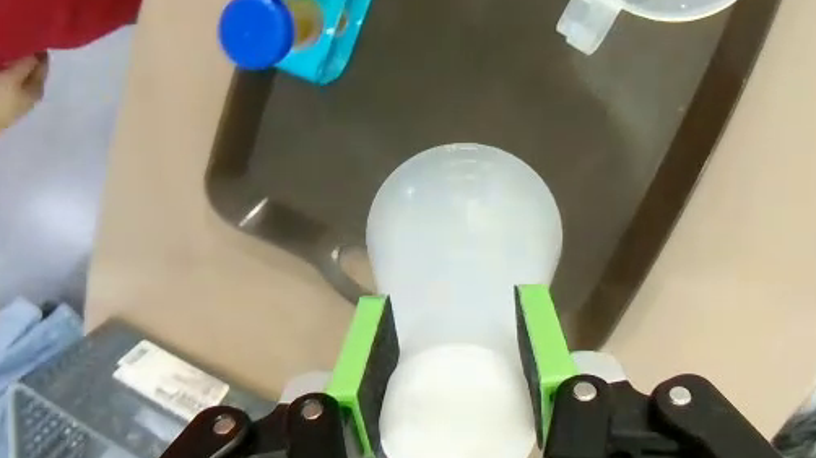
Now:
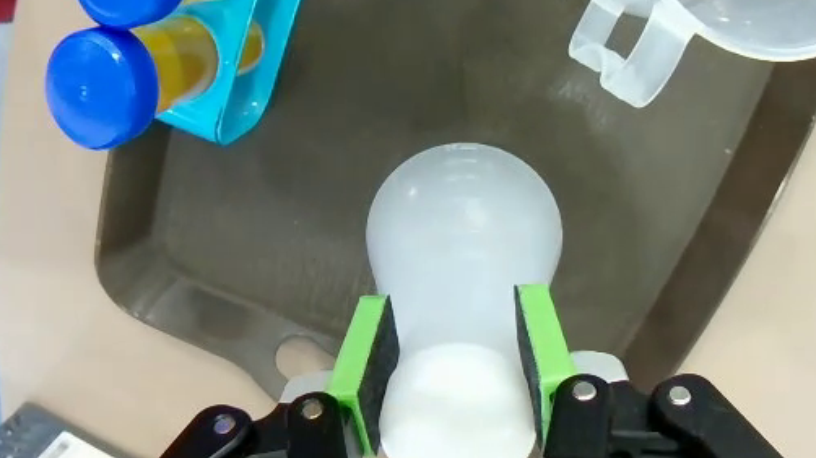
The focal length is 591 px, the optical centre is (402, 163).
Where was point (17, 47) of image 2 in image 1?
[147, 17]
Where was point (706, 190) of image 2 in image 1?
[667, 137]
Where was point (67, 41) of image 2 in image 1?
out of view
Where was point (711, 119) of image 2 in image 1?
[668, 83]
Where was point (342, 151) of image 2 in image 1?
[398, 99]
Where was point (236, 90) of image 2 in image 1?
[331, 46]
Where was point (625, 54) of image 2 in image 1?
[602, 34]
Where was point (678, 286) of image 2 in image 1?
[647, 212]
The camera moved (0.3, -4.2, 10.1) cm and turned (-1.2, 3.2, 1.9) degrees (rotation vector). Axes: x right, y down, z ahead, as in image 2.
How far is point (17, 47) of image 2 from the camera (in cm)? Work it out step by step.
In image 1: (147, 17)
Lens distortion: too large to triangulate
Depth ≈ 26.3 cm
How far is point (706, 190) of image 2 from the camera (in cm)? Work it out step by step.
In image 1: (667, 137)
Lens distortion: too large to triangulate
Depth ≈ 25.5 cm
